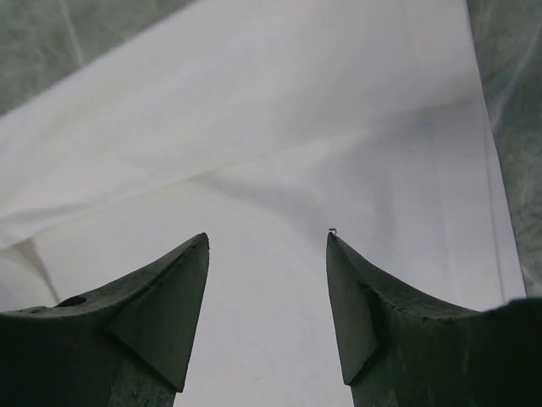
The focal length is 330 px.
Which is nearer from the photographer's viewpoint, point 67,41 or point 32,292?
point 67,41

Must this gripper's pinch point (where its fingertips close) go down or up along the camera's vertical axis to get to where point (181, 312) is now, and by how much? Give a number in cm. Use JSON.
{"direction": "down", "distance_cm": 1.8}

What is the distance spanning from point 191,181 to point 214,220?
0.106 feet

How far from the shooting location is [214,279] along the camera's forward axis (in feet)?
0.87

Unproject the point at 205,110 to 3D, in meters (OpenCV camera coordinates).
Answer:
(-0.047, -0.059, 0.217)

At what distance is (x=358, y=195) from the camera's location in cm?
21.2

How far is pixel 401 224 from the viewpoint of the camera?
21.2 centimetres

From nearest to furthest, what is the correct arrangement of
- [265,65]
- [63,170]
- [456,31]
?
[456,31], [265,65], [63,170]

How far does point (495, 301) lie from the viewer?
21.5 cm

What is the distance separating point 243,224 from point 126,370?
171mm

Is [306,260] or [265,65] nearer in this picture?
[265,65]

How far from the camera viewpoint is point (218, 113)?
0.22m

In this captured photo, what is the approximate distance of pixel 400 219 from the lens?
0.21 m

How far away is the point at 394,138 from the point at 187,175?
141 mm

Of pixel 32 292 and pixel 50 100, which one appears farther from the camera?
pixel 32 292

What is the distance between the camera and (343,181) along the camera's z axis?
0.695 feet

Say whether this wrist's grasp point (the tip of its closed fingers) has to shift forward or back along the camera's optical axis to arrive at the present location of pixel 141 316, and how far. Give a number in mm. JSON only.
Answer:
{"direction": "back", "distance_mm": 72}

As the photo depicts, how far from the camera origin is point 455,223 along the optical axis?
204 mm

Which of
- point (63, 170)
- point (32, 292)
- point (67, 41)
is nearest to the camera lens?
point (67, 41)

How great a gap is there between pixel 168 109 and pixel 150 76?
0.02 m

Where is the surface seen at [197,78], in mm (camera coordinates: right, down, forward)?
(-51, -78, 211)

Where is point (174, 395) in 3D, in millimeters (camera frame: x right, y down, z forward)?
(-32, 61, 104)

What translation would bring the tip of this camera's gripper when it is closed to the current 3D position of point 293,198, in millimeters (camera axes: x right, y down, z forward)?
(16, -20, 75)

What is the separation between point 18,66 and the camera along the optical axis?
0.797ft

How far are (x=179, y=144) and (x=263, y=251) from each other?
0.10m

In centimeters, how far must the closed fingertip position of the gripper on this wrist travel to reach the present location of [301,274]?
10.3

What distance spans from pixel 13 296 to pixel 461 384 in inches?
16.61
